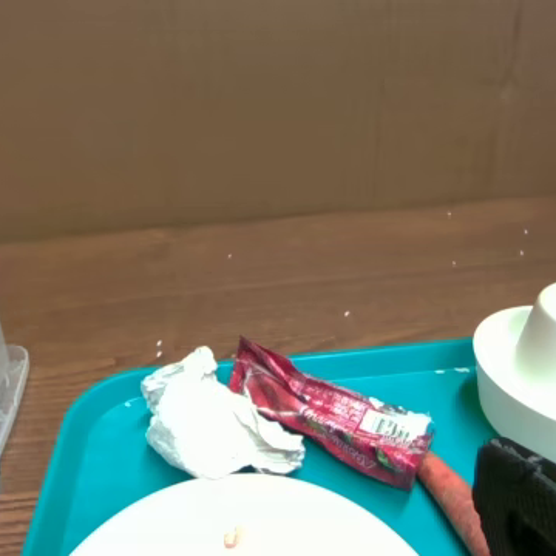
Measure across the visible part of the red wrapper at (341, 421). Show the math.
Physical size ≈ 13.1 cm
Endpoints: (232, 375), (424, 457)
Apparent size = √((424 − 232)² + (457 − 375)²) = 209 px
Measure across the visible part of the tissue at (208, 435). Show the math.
Physical size ≈ 5.8 cm
Endpoints: (179, 467), (245, 397)
Apparent size = √((245 − 179)² + (467 − 397)²) = 96 px
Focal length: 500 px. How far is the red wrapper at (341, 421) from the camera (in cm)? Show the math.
Depth = focal length × physical size ÷ apparent size = 500 × 13.1 ÷ 209 = 31.3 cm
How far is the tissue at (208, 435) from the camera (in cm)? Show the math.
Depth = focal length × physical size ÷ apparent size = 500 × 5.8 ÷ 96 = 30.2 cm
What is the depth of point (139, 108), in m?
0.55
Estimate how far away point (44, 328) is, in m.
0.44
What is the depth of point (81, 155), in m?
0.57
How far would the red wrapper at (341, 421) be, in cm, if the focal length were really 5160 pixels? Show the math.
Depth = focal length × physical size ÷ apparent size = 5160 × 13.1 ÷ 209 = 323.4 cm
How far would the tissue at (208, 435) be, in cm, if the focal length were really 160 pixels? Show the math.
Depth = focal length × physical size ÷ apparent size = 160 × 5.8 ÷ 96 = 9.7 cm
